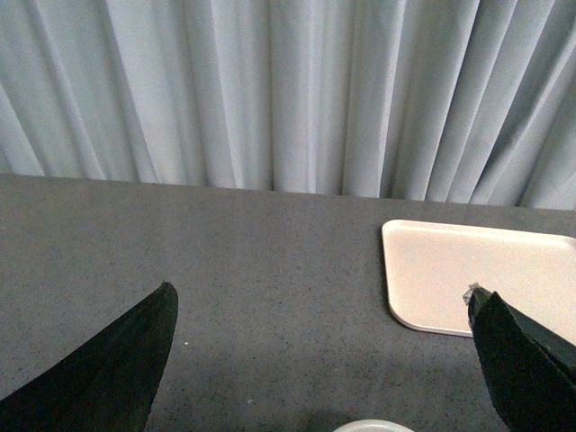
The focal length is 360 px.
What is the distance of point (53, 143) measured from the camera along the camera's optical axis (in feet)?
2.27

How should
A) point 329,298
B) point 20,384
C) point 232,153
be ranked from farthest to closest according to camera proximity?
1. point 232,153
2. point 329,298
3. point 20,384

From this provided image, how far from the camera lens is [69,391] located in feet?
0.20

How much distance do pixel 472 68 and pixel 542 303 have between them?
0.33 meters

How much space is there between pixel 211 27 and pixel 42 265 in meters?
0.41

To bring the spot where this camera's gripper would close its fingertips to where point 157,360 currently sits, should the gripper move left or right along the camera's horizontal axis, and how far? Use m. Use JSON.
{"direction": "left", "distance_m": 0.041}

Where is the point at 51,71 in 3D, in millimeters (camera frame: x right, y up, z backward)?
(-392, 249, -591)

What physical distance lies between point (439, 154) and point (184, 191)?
46.2cm

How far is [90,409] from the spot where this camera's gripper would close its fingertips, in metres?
0.06

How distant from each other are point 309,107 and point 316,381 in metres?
0.41

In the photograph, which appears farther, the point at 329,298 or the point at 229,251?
the point at 229,251

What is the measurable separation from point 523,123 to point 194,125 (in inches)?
21.22

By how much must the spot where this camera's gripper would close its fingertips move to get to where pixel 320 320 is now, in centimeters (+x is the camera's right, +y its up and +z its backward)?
(2.9, -9.1, -30.5)

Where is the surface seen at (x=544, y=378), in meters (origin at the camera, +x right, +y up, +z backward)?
(0.052, -0.032, -0.072)

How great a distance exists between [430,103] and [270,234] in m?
0.32

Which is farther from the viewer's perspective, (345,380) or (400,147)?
(400,147)

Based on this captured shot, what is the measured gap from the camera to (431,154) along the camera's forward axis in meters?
0.60

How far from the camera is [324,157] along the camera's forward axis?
2.142 ft

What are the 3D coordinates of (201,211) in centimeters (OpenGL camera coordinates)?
(-14.9, 1.8, -62.0)

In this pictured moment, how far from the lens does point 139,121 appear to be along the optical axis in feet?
2.00

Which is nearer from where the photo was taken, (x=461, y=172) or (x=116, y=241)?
(x=116, y=241)

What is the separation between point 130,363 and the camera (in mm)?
76

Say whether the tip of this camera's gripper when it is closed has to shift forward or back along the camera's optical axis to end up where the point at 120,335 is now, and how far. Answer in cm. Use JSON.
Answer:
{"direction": "back", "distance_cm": 2.5}

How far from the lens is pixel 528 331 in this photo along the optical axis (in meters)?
0.08

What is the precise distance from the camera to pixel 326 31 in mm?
537

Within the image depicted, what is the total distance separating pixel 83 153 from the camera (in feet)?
2.22

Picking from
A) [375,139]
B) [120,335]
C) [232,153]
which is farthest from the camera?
[232,153]
